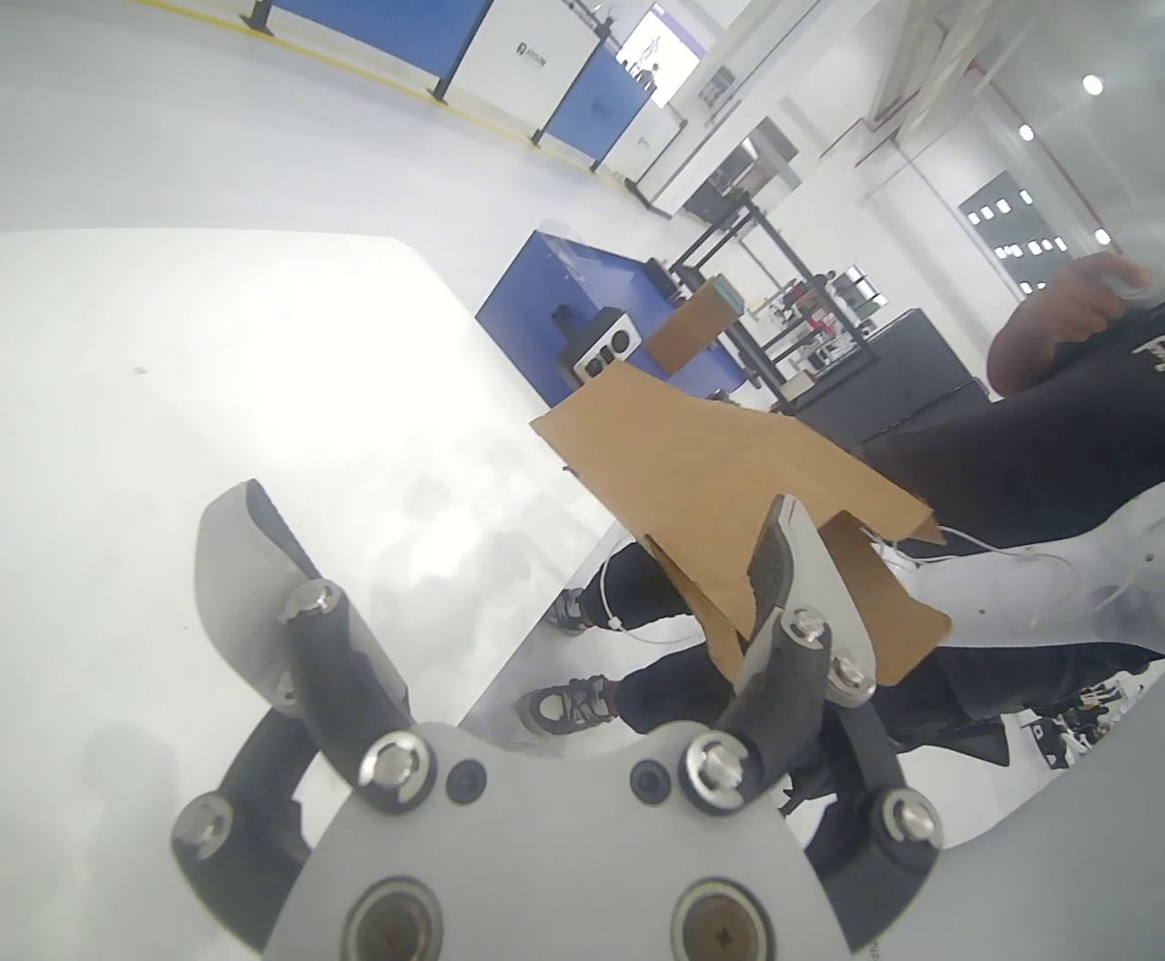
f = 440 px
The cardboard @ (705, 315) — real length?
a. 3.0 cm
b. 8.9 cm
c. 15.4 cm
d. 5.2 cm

c

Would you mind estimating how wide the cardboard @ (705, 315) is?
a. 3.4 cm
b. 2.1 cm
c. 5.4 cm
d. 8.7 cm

d

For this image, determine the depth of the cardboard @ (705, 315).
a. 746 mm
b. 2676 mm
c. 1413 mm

a

